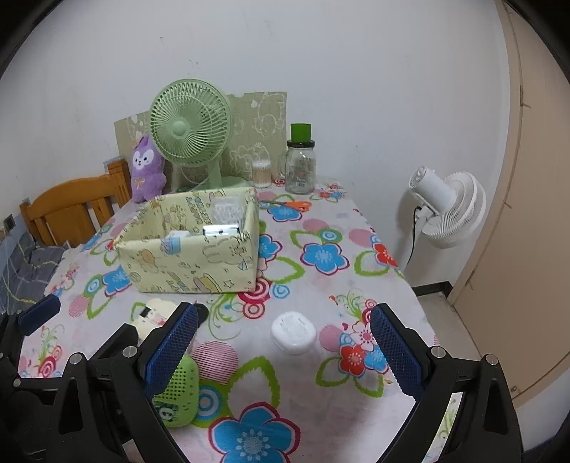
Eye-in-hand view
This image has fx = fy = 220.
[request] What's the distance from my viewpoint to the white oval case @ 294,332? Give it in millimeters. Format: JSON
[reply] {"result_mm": 227}
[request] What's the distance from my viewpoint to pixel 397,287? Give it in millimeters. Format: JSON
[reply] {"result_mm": 297}
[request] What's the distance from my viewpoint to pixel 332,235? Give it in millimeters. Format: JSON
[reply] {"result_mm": 413}
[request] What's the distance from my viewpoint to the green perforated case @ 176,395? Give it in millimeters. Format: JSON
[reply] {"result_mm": 166}
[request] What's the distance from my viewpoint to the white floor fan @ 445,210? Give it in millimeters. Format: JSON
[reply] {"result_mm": 558}
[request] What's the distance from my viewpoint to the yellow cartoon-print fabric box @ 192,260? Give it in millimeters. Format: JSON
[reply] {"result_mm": 252}
